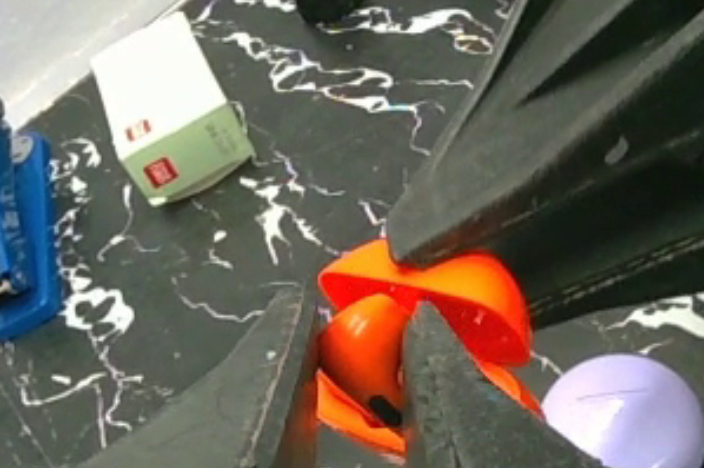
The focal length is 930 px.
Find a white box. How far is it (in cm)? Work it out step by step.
Location: (177, 130)
Edge pixels: (114, 139), (218, 84)
Span in the image = √((218 − 114)² + (139 − 84)²) = 118 px
Actual span ≈ 5.5 cm
Depth = focal length × actual span ÷ span in the image = 930 × 5.5 ÷ 118 = 43.3 cm
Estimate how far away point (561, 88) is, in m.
0.173
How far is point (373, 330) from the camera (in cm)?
14.3
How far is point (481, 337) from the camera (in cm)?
16.5
